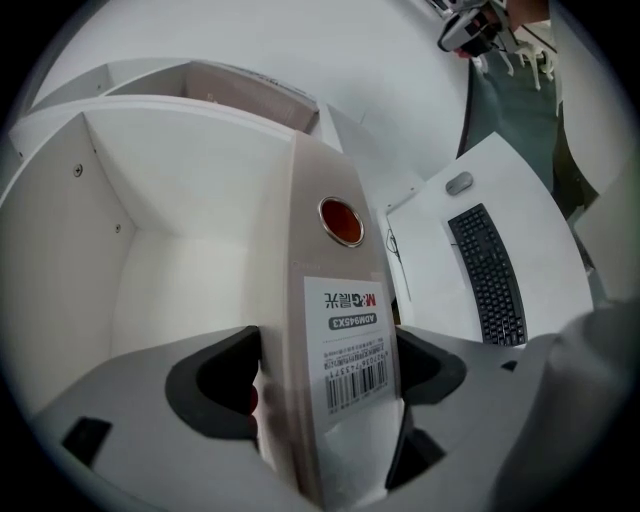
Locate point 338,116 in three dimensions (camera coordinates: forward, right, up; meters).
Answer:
(0.307, 0.044, 0.352)

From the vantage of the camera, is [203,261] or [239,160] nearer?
[239,160]

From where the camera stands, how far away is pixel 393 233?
637 millimetres

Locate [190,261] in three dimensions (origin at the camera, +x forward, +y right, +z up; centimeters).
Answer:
(21.8, -23.2, -1.5)

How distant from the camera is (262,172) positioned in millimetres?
146

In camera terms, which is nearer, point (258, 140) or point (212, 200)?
point (258, 140)

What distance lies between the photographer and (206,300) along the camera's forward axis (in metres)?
0.213

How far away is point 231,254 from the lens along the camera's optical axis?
263 millimetres

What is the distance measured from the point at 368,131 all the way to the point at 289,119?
27.5cm

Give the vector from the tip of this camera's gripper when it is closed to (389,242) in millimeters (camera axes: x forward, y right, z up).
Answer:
(491, 279, 98)

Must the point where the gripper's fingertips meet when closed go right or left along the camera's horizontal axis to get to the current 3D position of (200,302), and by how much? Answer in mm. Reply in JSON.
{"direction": "left", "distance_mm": 210}

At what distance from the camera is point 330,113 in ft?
0.977

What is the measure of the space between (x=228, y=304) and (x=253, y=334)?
192mm

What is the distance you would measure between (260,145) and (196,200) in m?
0.119

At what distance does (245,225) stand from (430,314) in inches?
24.03

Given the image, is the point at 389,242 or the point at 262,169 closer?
the point at 262,169

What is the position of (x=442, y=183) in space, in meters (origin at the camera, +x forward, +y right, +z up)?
(0.456, 0.465, 0.268)

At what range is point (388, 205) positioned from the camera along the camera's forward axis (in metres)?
0.642

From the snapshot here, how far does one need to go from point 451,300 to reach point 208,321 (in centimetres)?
64.1

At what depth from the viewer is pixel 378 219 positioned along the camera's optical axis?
651mm

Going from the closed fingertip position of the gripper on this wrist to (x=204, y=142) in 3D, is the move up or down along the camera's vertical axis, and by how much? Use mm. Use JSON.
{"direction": "up", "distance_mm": 157}

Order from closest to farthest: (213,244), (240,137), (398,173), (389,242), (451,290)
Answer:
(240,137) → (213,244) → (451,290) → (398,173) → (389,242)

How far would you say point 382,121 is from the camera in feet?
1.774

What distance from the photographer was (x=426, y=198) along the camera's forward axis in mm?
516

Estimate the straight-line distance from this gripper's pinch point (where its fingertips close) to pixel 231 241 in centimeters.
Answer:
24.3

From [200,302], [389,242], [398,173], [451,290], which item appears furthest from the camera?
[389,242]

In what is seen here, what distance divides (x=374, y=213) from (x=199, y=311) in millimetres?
725
